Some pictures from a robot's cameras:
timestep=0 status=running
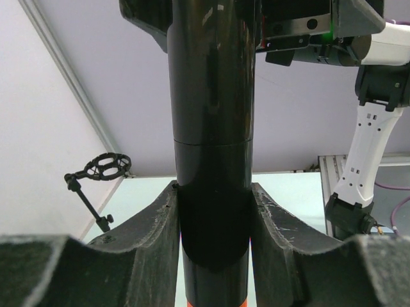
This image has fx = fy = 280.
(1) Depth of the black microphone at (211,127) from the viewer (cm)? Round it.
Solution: 11
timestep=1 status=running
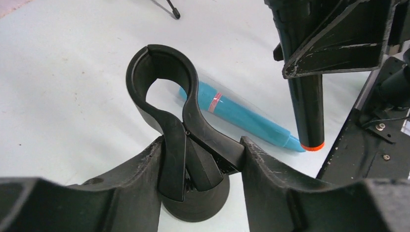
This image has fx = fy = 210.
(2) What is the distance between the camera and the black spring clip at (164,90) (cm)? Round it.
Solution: 40
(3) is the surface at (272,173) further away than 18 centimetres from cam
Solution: No.
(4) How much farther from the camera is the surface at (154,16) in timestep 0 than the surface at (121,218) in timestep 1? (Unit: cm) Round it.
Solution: 5
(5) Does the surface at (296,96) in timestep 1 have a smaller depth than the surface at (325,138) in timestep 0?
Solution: Yes.
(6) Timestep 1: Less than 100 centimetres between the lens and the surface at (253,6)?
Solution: Yes.
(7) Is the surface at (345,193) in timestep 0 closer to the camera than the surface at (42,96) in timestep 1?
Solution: No.
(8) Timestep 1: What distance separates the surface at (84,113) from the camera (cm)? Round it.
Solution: 38
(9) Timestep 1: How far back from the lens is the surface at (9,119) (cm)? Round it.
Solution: 37
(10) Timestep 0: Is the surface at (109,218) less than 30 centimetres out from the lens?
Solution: No.
